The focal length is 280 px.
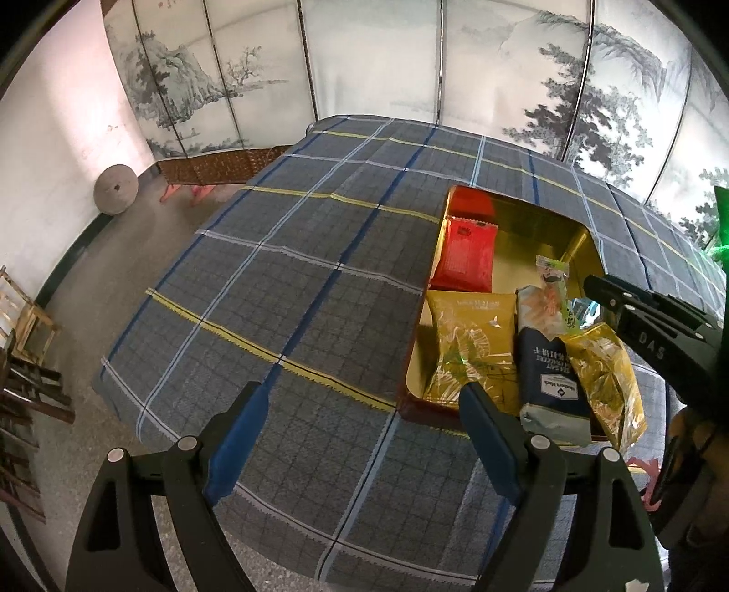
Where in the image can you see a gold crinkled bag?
[603, 378]

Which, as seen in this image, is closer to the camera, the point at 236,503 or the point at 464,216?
the point at 236,503

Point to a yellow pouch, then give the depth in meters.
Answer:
[469,345], 0.171 meters

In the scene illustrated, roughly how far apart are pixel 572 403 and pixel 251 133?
154.2 centimetres

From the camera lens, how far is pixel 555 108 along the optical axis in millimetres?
595

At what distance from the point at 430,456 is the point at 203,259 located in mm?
319

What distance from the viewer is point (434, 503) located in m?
0.156

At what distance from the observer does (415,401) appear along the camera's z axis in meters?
0.156

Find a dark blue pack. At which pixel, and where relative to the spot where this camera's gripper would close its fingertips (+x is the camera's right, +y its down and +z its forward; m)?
[549,373], offset (0.115, 0.004, 0.012)

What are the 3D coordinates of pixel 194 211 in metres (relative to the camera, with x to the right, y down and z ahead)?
(-1.100, -0.637, 1.512)

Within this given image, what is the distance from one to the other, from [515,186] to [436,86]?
28.50 inches

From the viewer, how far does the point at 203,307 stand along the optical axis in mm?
261

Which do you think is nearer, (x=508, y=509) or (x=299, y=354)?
(x=508, y=509)

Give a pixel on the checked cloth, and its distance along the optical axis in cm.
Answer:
(291, 291), 26.5 cm

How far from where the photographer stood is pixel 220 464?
64mm

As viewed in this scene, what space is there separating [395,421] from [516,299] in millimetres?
131

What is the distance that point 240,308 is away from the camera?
25.7cm

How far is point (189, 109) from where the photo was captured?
1029mm

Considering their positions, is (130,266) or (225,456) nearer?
(225,456)

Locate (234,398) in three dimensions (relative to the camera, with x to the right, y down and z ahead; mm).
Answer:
(-107, 73, 207)

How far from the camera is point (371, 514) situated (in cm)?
15.3
